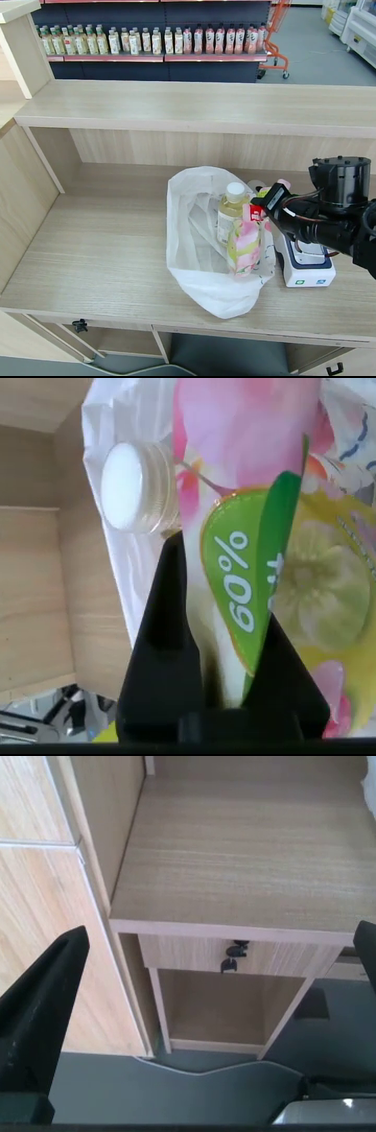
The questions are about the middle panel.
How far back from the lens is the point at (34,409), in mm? 514
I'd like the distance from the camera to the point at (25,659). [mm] 559
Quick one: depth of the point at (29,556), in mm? 577
